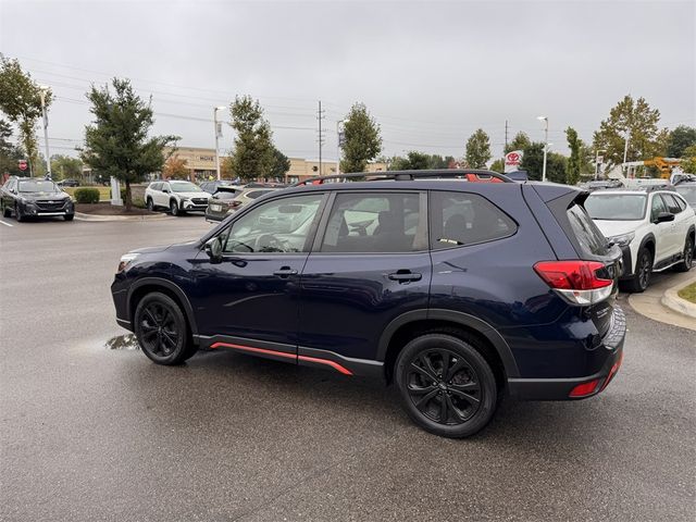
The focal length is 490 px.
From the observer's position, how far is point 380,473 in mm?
2969

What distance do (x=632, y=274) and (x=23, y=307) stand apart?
8683 mm

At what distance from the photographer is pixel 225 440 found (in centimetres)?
335

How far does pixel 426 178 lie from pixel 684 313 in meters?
4.52

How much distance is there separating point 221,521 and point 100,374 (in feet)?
8.28

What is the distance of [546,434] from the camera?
11.2ft

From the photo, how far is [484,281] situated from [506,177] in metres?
0.93

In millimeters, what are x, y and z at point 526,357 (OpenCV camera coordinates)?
(1104, 594, 3041)

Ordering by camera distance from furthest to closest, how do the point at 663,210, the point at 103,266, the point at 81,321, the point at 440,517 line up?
the point at 103,266, the point at 663,210, the point at 81,321, the point at 440,517

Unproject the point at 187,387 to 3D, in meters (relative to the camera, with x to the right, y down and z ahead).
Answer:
(-1.37, 1.08, 4.21)

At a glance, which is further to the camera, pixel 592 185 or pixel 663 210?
pixel 592 185

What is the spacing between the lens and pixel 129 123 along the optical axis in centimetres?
2188

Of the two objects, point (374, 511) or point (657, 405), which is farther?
point (657, 405)

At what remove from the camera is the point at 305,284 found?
12.1 ft

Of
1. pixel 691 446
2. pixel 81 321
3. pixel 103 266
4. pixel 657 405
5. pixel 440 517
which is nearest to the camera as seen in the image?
pixel 440 517

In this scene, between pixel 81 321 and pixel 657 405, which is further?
pixel 81 321

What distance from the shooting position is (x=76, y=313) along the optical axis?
21.5ft

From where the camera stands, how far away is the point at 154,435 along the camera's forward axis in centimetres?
341

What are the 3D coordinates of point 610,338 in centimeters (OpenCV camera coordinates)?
(170, 50, 319)

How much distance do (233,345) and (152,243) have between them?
10404 millimetres

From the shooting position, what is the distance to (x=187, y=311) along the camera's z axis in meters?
4.41

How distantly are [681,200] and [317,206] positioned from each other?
28.0 ft

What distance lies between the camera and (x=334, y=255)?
3.66 metres
